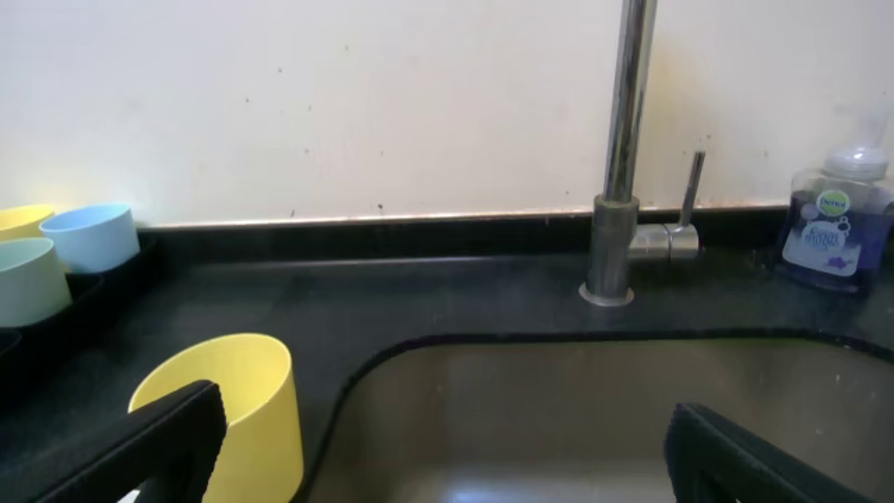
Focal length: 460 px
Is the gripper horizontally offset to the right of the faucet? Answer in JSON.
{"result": false}

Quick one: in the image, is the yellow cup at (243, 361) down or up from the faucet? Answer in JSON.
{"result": "down"}

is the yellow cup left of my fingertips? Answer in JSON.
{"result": true}

